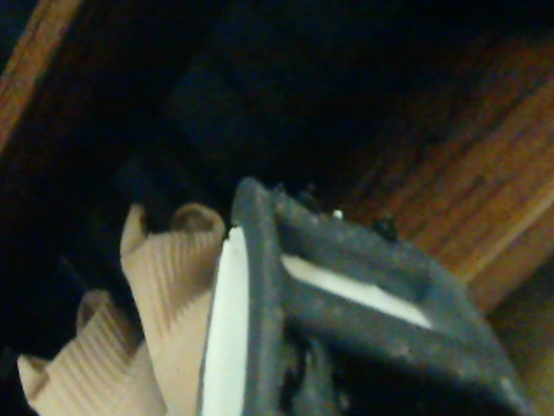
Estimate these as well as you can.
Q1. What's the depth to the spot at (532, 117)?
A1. Around 20.3 cm

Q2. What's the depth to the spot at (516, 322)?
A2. Around 29.8 cm

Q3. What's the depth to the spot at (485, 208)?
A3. Around 19.5 cm

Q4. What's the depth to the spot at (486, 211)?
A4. Around 19.2 cm

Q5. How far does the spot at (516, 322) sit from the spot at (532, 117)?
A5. Around 13.3 cm

